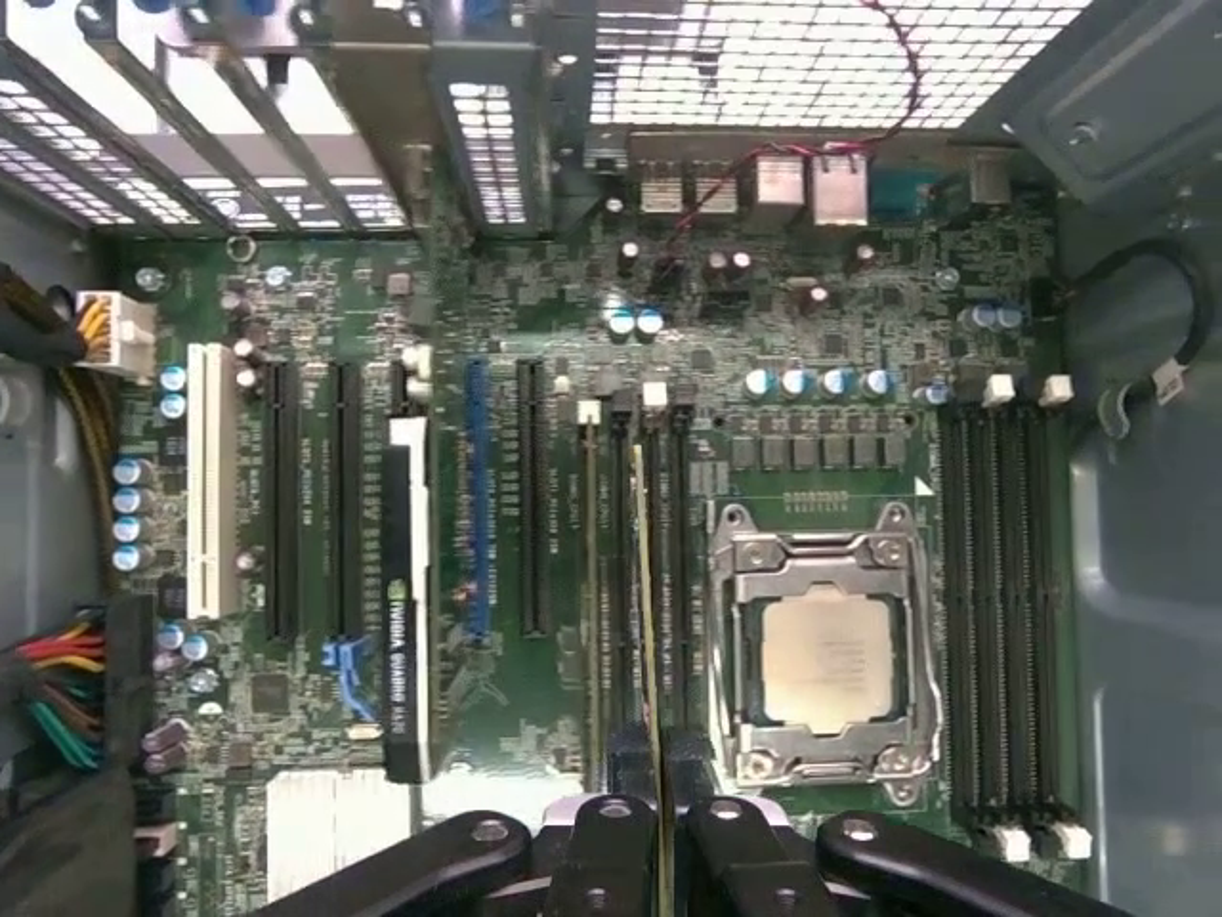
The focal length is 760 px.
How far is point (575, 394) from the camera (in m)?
0.254
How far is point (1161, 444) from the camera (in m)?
0.228
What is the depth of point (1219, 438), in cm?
20.8
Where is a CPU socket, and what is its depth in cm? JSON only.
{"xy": [821, 654], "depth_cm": 24.8}
